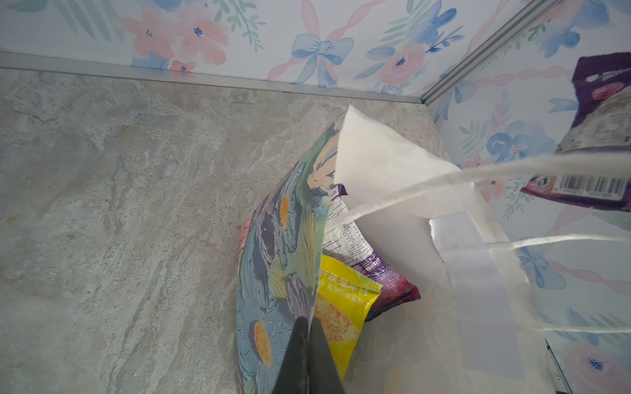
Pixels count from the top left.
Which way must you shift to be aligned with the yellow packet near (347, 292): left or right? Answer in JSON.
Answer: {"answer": "right"}
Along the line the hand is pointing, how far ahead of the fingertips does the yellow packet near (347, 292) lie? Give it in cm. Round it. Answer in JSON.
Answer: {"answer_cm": 8}
